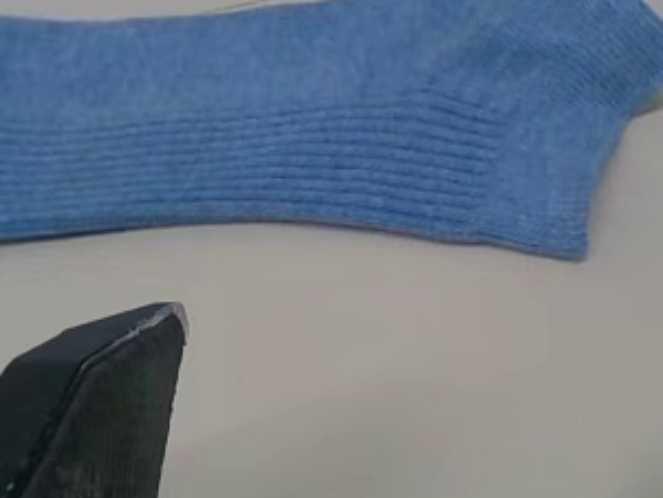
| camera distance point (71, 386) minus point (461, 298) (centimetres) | -8.3 |
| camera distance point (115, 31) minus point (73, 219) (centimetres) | 3.9 |
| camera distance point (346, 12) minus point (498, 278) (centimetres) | 5.4 |
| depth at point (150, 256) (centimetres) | 17.4 |
